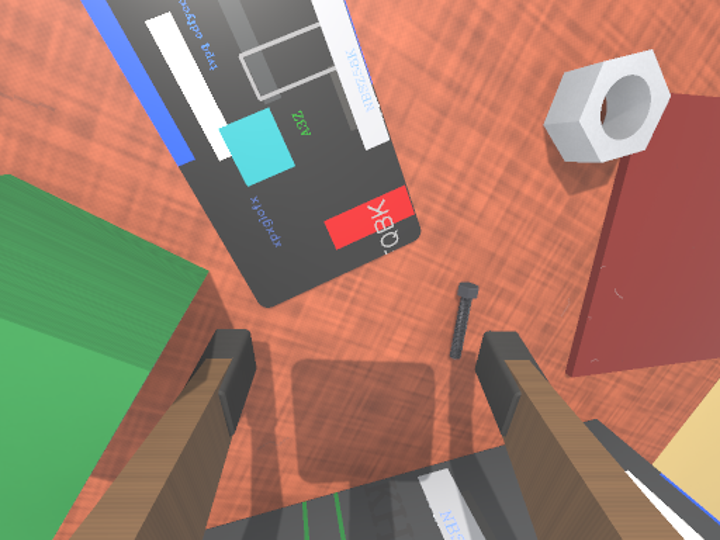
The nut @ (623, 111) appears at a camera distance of 10.2 centimetres.
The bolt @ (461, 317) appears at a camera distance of 11.5 centimetres.
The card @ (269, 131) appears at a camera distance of 8.7 centimetres.
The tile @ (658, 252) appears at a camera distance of 12.6 centimetres.
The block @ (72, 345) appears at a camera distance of 4.8 centimetres.
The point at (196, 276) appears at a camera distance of 8.8 centimetres.
